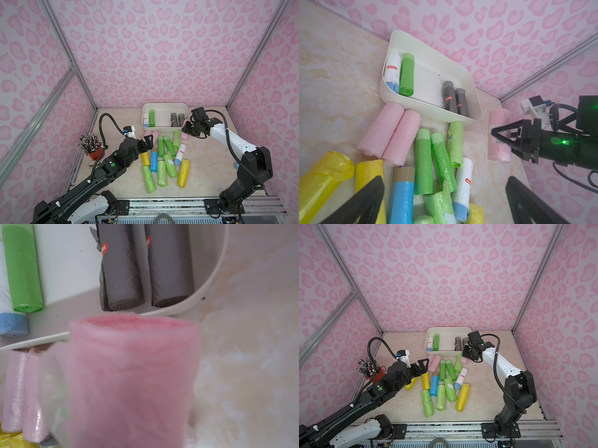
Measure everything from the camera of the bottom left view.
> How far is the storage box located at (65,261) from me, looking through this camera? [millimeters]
277 millimeters
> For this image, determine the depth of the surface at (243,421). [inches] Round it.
8 inches
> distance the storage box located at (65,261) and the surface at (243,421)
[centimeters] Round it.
32 centimeters
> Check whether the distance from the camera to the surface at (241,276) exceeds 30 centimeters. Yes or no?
no
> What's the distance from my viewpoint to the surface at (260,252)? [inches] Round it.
8 inches
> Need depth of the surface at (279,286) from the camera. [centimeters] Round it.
20 centimeters
